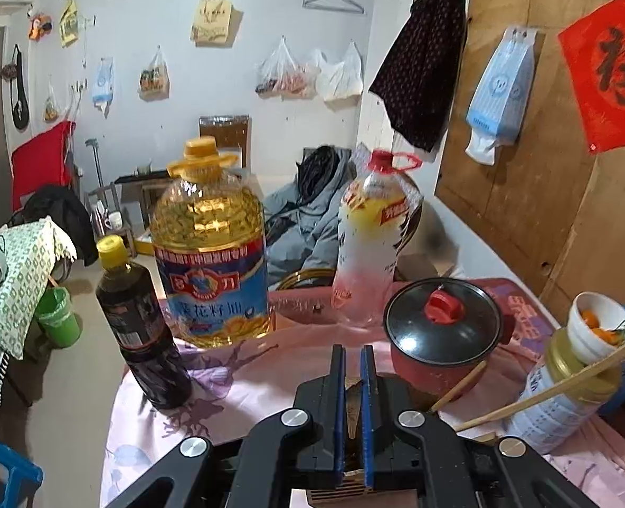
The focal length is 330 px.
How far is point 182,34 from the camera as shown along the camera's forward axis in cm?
174.2

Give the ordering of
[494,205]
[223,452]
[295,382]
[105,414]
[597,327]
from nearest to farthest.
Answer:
[223,452]
[597,327]
[295,382]
[494,205]
[105,414]

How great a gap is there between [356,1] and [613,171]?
2110 mm

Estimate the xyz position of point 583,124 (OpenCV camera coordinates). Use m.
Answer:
(0.576, -0.300, 0.483)

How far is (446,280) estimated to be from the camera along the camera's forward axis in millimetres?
472

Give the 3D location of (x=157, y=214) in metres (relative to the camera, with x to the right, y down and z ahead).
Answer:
(-0.210, -0.055, 0.401)

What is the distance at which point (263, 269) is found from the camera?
0.462 metres

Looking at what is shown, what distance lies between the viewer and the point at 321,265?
3.233ft

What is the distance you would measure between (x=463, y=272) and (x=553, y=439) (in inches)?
30.59

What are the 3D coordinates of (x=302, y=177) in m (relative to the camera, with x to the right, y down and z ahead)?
(-0.042, -0.288, 1.207)

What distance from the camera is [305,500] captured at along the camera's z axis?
12.52 inches

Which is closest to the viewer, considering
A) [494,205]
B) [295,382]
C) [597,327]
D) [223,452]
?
[223,452]

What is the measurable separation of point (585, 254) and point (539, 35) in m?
0.578

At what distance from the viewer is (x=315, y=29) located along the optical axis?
1864 mm

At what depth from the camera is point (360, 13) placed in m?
1.816

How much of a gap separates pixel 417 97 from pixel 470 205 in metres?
0.413

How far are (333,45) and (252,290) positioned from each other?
213.5cm

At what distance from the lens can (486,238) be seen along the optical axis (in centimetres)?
89.4

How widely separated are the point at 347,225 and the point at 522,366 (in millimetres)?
392

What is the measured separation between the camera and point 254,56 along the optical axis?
75.77 inches

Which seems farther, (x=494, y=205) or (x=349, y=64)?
(x=349, y=64)

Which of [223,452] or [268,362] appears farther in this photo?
[268,362]

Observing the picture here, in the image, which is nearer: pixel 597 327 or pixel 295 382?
pixel 597 327
